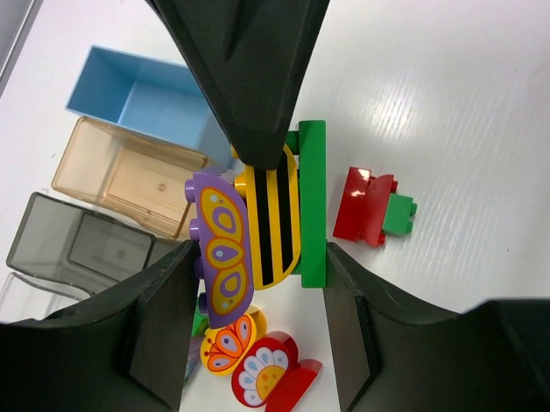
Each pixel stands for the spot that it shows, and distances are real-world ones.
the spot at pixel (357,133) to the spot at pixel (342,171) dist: 41 millimetres
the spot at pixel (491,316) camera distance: 38 millimetres
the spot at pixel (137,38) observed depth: 434 millimetres
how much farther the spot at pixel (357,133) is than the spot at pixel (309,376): 56 millimetres
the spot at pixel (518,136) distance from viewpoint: 296 millimetres
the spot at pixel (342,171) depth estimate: 334 millimetres
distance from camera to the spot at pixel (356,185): 298 millimetres
